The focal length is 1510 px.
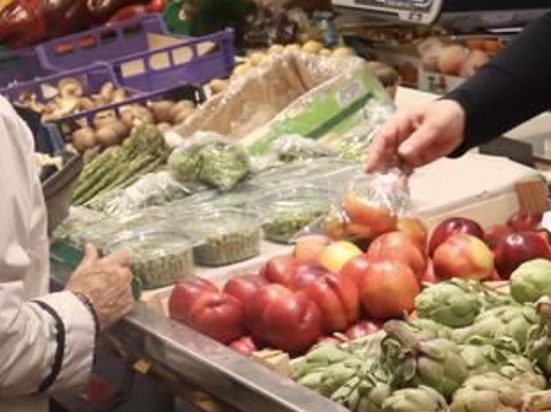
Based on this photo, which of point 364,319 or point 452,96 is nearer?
point 364,319

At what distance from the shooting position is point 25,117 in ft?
11.1

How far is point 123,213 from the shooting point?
3103 millimetres

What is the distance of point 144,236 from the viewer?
2.84 meters

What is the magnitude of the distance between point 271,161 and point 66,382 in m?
1.22

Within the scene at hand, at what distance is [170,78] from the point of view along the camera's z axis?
424 cm

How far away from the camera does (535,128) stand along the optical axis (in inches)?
148

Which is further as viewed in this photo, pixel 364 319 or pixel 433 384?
pixel 364 319

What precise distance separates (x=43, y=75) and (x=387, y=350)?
264cm

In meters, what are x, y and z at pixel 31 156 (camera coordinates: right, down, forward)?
(-0.35, -0.07, 2.15)

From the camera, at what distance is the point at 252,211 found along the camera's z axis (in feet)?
9.82

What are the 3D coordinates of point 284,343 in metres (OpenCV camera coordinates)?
(0.01, 0.22, 2.40)

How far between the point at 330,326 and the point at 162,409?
1.02 ft

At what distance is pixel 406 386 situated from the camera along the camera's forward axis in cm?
207

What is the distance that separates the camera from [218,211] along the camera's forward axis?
118 inches

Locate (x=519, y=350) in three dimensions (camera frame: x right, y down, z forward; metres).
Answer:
(0.35, 0.20, 2.15)

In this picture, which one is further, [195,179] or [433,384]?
[195,179]

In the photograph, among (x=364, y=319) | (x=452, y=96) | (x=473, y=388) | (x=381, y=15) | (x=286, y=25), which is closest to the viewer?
(x=473, y=388)

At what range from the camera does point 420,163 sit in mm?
2893

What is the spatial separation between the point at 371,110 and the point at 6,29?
1.65 m

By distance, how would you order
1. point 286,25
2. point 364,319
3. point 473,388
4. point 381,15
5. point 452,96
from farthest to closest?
point 286,25 > point 381,15 > point 452,96 > point 364,319 > point 473,388

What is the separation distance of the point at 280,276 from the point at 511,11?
1416 millimetres

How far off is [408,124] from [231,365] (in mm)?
800
